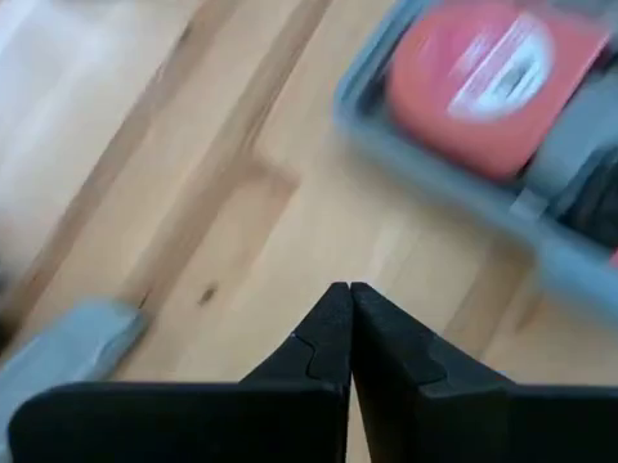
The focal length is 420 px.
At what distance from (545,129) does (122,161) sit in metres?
0.167

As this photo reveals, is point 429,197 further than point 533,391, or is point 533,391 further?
point 429,197

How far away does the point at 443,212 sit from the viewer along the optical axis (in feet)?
0.511

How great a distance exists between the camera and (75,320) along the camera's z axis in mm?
152

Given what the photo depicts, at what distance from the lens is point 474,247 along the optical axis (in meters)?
0.150

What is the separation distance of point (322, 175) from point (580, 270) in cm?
9.4

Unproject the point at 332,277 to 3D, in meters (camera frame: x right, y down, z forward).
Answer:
(0.009, 0.017, 0.156)

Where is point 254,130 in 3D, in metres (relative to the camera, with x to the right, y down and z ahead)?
(-0.023, -0.043, 0.178)

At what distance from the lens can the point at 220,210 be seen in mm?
171

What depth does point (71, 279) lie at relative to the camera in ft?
0.567

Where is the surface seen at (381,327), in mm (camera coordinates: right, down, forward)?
(14, 18, 79)

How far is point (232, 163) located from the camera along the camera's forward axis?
17.6 centimetres

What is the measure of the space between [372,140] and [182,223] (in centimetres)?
8.4

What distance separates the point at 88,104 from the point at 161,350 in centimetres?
12.3

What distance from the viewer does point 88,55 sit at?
206 millimetres

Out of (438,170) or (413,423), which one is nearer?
(413,423)

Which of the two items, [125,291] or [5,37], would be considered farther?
[5,37]

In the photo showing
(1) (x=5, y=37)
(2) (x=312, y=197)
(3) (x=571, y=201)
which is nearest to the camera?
(3) (x=571, y=201)

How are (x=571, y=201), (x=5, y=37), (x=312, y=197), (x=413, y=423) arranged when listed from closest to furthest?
(x=413, y=423), (x=571, y=201), (x=312, y=197), (x=5, y=37)

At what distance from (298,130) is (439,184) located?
2.47 inches

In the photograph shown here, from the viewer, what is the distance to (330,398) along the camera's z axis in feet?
0.119

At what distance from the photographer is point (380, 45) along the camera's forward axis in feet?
0.544

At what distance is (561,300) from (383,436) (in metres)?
0.098
